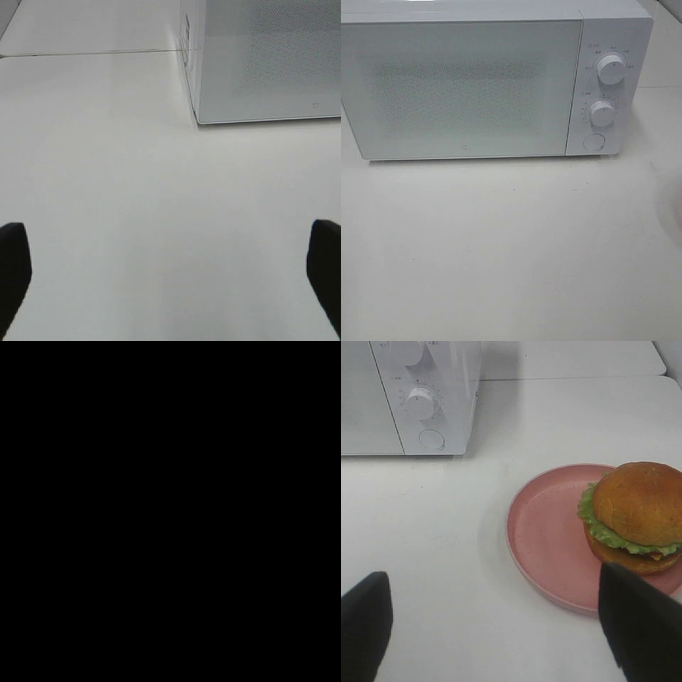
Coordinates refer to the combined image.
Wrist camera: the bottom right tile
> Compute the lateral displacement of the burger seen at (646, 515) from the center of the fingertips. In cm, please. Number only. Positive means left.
-14.3
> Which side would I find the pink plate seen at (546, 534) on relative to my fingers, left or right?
right
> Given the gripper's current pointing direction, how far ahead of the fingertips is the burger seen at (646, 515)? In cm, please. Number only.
20.3
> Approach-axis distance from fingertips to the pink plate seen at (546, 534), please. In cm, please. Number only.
28.9
